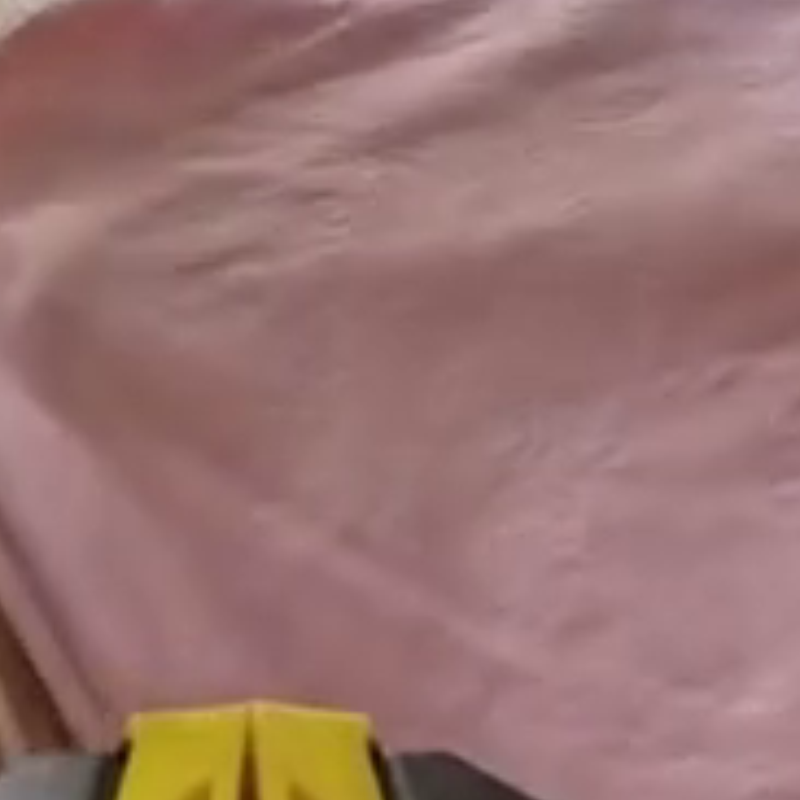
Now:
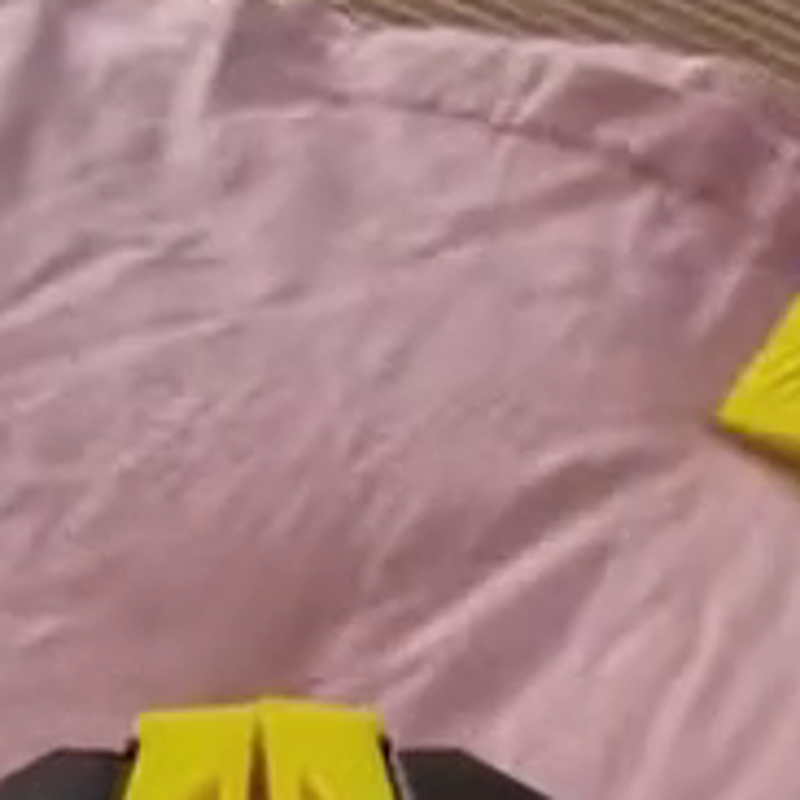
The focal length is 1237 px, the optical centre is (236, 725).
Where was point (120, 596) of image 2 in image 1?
out of view
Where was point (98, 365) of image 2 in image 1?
out of view
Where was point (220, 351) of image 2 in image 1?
out of view
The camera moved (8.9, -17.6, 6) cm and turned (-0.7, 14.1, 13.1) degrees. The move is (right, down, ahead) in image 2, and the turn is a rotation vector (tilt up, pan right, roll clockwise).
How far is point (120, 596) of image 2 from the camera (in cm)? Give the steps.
In image 1: out of view, so can't triangulate
Estimated depth ≈ 28.1 cm
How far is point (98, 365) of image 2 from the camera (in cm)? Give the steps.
In image 1: out of view, so can't triangulate
Estimated depth ≈ 31.5 cm
